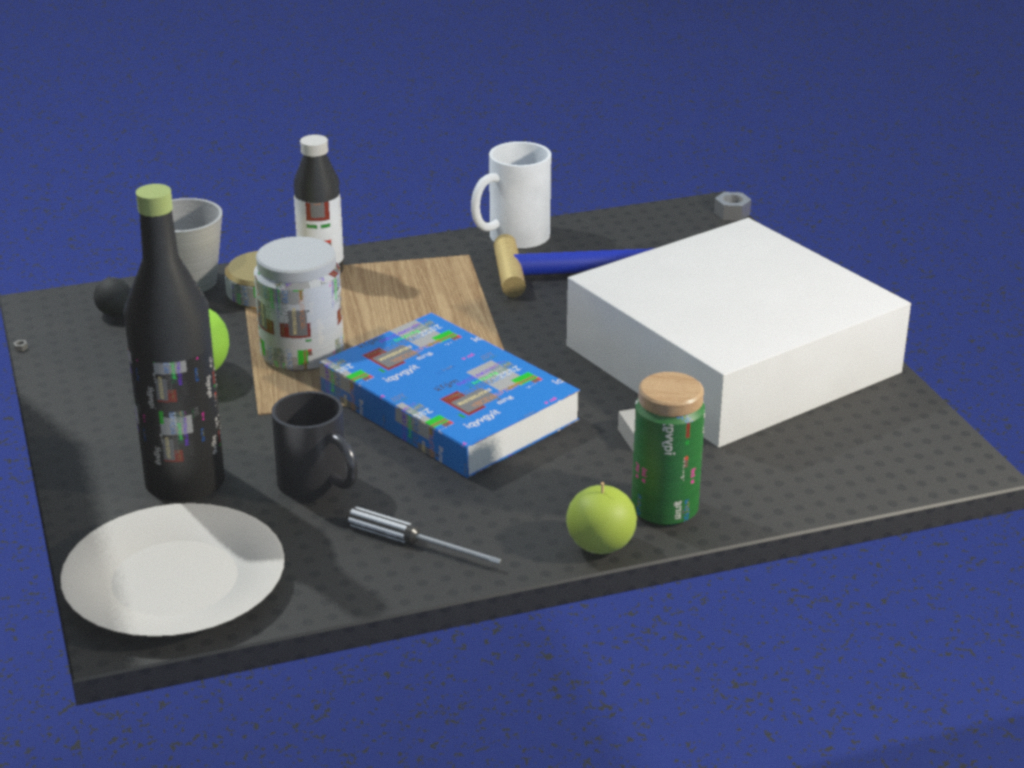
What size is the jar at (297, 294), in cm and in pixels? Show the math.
Actual size ≈ 14.1 cm
Edges: (294, 237), (303, 371)
Size in the image = √((303 - 294)² + (371 - 237)²) = 134 px
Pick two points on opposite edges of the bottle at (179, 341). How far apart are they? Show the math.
Actual size ≈ 7.4 cm
Edges: (128, 347), (211, 338)
Size in the image = √((211 - 128)² + (347 - 338)²) = 83 px
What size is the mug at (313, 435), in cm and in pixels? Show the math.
Actual size ≈ 10.2 cm
Edges: (310, 391), (319, 498)
Size in the image = √((319 - 310)² + (498 - 391)²) = 107 px
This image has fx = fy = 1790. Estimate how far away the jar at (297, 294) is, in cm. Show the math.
Distance from the camera = focal length · actual size / size in the image = 1790 · 14.1 / 134 = 188.4 cm
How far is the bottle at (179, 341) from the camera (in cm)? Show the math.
Distance from the camera = focal length · actual size / size in the image = 1790 · 7.4 / 83 = 159.6 cm
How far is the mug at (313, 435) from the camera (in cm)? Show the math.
Distance from the camera = focal length · actual size / size in the image = 1790 · 10.2 / 107 = 170.6 cm
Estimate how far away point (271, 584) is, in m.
1.541
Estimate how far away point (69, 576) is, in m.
1.552
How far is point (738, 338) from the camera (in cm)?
177.8
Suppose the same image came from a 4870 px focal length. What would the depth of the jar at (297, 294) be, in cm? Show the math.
Distance from the camera = focal length · actual size / size in the image = 4870 · 14.1 / 134 = 512.4 cm
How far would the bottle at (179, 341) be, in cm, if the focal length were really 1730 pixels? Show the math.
Distance from the camera = focal length · actual size / size in the image = 1730 · 7.4 / 83 = 154.2 cm
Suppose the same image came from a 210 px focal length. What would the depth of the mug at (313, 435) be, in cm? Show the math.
Distance from the camera = focal length · actual size / size in the image = 210 · 10.2 / 107 = 20.0 cm
